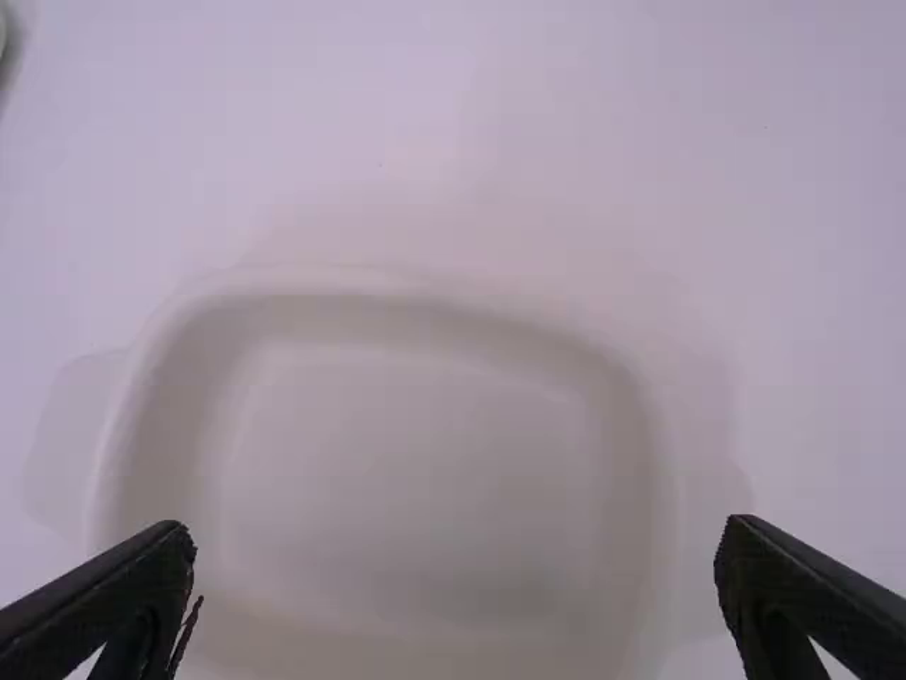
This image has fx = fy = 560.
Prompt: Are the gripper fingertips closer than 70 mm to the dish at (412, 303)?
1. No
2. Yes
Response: 1.

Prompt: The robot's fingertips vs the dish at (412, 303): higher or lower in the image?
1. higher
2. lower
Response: 2.

